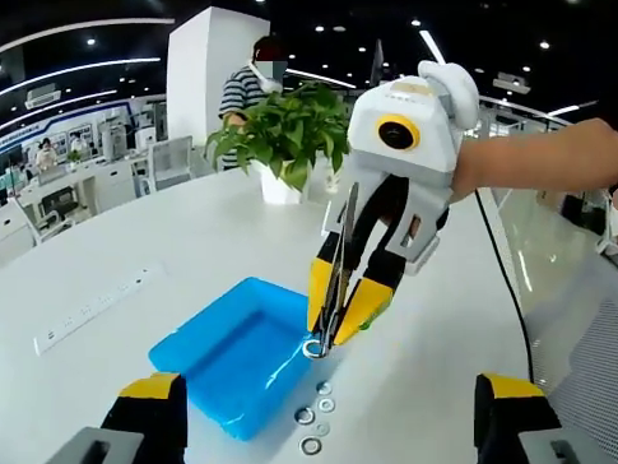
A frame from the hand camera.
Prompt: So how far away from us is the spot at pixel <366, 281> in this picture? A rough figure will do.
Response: 16 cm

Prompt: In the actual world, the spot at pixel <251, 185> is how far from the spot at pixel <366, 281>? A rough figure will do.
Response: 87 cm

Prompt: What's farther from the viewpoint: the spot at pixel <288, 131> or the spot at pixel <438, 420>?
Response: the spot at pixel <288, 131>

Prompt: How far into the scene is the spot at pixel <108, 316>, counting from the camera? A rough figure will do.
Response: 31 cm

